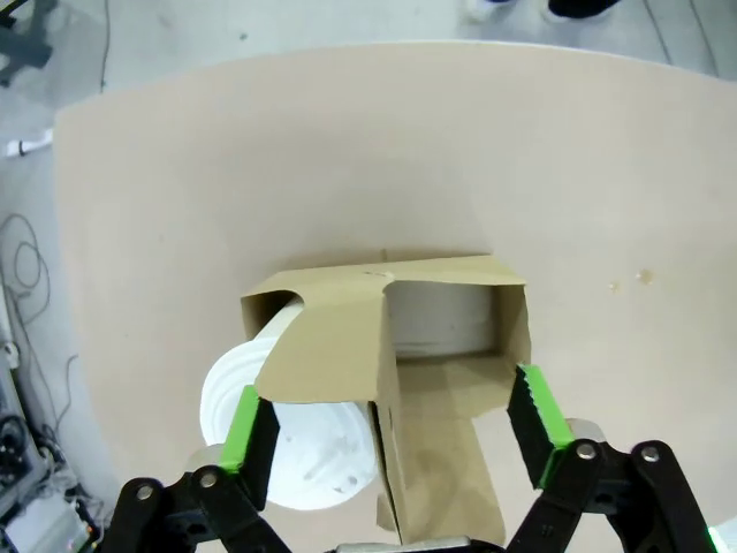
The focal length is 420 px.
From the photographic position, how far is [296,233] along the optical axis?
1.097ft

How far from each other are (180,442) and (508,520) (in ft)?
1.159

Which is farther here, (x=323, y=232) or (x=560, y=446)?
(x=323, y=232)

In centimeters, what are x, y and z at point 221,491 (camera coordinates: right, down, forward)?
(-3.4, 4.9, 8.5)

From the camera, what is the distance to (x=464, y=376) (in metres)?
0.318

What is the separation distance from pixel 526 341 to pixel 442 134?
17.3cm

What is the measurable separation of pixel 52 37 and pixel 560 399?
1.901 metres

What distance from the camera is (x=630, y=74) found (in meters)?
0.297

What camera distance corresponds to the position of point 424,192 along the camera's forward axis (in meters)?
0.326

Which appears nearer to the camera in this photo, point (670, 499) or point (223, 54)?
point (670, 499)

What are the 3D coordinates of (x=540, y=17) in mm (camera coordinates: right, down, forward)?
(526, -807, 1019)

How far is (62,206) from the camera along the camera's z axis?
0.337 m

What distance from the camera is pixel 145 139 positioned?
32.4 centimetres

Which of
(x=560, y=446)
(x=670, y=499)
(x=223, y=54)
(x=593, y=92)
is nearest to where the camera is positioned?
(x=670, y=499)

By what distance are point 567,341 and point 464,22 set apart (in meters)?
1.072

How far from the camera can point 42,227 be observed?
1230 mm

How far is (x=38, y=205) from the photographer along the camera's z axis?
4.001 feet

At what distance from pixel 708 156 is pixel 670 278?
135 mm

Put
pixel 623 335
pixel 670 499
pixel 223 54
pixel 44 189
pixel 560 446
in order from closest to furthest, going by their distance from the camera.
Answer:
1. pixel 670 499
2. pixel 560 446
3. pixel 623 335
4. pixel 223 54
5. pixel 44 189

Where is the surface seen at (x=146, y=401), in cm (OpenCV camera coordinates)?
(-22.3, 12.0, 36.9)

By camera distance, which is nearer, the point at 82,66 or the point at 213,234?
the point at 213,234

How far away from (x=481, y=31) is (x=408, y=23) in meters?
0.218

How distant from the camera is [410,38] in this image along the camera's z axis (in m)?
1.054
